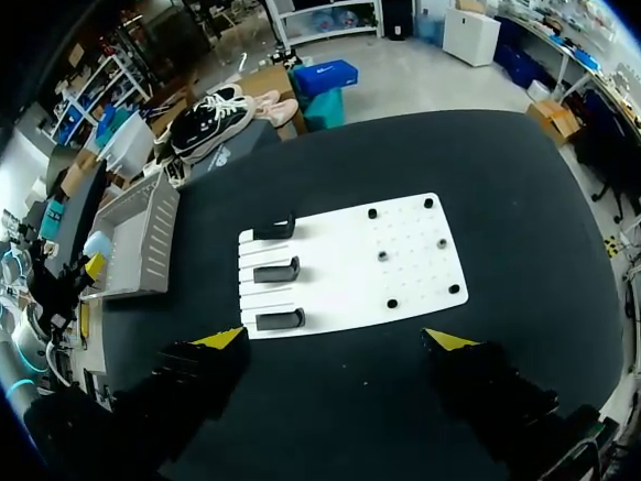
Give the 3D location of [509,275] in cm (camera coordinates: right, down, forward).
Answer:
(25.7, 4.7, 23.8)

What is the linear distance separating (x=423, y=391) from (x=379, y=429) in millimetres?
75

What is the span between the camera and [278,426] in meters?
0.24

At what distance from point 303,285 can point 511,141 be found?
469 mm

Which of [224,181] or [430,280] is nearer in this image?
[430,280]

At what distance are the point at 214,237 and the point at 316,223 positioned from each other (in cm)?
18.2

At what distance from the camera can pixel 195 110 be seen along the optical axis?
58.9cm

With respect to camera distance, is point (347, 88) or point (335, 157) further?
point (347, 88)

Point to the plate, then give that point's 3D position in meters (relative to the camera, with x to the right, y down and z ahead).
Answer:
[352,261], at (0.041, 0.026, 0.291)

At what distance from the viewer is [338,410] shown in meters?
0.23

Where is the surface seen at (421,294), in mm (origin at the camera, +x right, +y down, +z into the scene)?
(121, 65, 256)

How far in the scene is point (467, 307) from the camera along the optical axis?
241mm

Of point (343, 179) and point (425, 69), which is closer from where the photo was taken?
point (343, 179)

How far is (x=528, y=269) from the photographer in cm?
23.2

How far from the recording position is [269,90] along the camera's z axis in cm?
91.1

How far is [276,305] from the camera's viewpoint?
0.29m

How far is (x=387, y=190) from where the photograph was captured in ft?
1.06

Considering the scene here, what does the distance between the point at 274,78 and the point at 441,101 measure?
4.058ft
